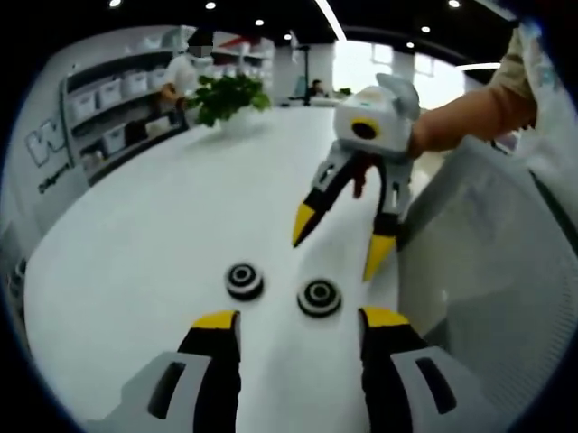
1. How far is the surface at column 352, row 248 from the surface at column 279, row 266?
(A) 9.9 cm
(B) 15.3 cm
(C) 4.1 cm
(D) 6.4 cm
A
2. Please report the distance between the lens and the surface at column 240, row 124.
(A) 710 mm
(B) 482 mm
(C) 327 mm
A
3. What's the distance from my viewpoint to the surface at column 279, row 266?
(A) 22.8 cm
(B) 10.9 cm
A
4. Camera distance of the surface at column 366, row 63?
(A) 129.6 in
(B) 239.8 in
A
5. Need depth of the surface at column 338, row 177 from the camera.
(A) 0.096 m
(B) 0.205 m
B
